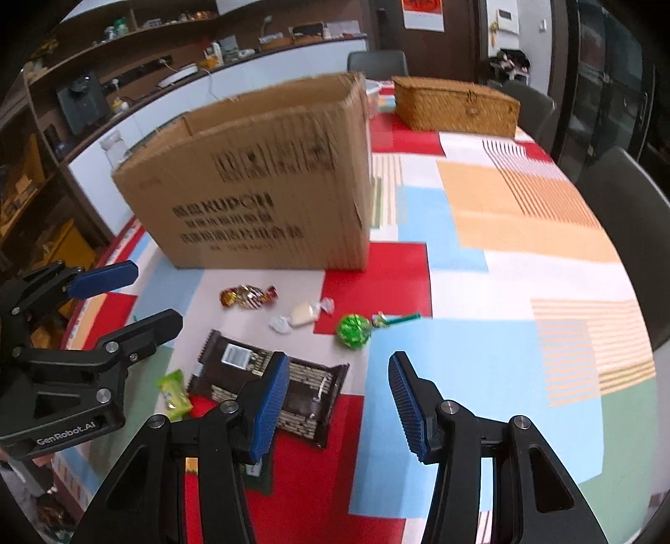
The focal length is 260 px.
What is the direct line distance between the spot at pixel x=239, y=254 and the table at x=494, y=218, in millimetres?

286 millimetres.

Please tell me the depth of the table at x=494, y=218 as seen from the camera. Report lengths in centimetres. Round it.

26 centimetres.

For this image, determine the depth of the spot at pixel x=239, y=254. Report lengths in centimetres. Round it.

23 centimetres.

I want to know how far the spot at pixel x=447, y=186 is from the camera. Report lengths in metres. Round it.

0.30 metres.

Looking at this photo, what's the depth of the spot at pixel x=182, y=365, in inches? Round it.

8 inches.

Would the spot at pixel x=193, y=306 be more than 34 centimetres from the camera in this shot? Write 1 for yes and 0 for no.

0

